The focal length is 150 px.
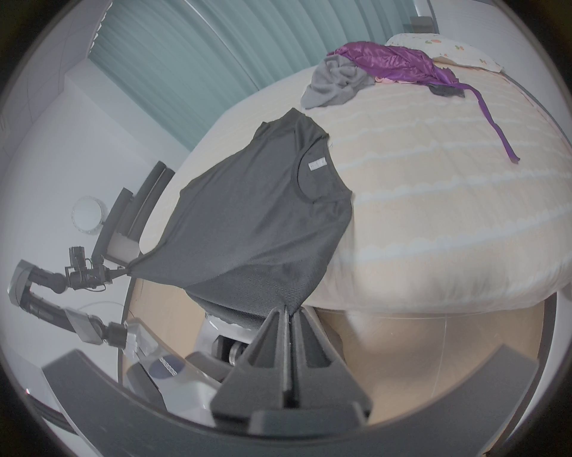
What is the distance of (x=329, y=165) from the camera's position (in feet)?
0.831

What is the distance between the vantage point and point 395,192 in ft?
0.577

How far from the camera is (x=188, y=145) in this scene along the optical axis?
2168 mm

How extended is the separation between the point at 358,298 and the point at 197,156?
1.045m

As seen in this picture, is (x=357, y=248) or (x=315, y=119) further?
(x=315, y=119)

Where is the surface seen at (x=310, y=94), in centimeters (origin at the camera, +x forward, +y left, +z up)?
(36.6, -7.3, 39.7)

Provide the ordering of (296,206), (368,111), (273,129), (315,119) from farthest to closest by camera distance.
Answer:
(273,129) → (315,119) → (368,111) → (296,206)

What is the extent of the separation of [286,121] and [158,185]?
2.408m

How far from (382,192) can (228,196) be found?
1.046 feet

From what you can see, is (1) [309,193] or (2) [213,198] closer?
(1) [309,193]

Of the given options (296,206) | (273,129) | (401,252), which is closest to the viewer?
(401,252)

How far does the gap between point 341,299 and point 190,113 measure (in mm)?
2599

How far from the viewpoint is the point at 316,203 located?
22.6 cm

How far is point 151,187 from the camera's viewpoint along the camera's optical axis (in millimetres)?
1759

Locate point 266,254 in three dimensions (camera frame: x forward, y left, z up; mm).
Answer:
(207, 26, -36)

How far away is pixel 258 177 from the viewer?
0.336 m

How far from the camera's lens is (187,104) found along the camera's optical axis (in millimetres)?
1473

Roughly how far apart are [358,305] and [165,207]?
0.878 metres

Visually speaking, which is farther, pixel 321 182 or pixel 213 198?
pixel 213 198

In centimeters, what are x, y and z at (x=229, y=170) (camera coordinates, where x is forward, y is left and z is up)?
(42.8, 16.9, 17.2)

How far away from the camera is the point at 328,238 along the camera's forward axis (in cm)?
17.7

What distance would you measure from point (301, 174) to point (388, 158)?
0.492 feet

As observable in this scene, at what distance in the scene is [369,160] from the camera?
21.7cm
